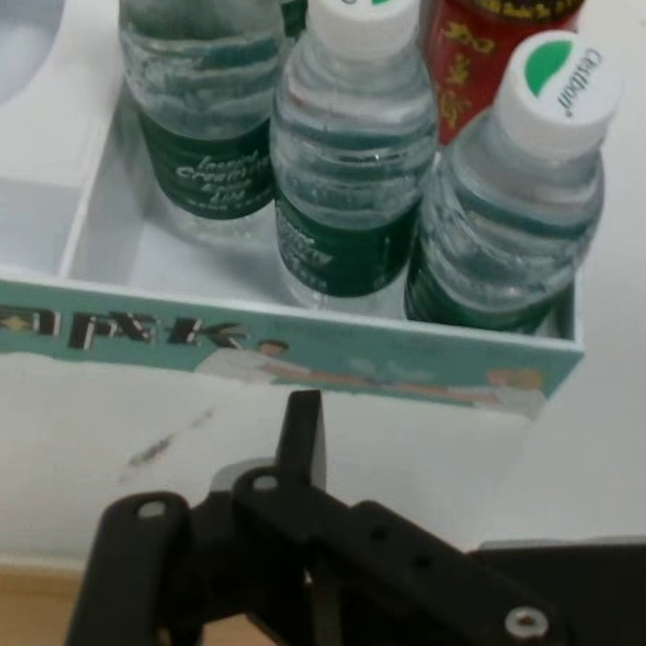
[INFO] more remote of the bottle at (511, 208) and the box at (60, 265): the box
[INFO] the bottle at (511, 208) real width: 5.2 centimeters
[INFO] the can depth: 34.8 centimeters
